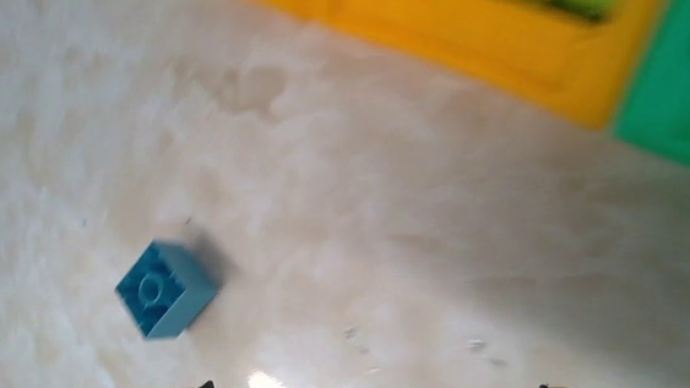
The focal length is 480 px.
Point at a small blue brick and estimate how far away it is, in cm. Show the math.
Pixel: (166, 289)
Edges: (137, 322), (193, 257)
Apparent span = sqrt((193 - 137)^2 + (322 - 257)^2) = 86 px
Physical span ≈ 3.7 cm
Depth = focal length * physical span / apparent span = 480 * 3.7 / 86 = 20.7 cm
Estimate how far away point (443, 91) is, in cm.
19.5
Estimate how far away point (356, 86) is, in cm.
21.2
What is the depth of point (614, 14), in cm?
12.1
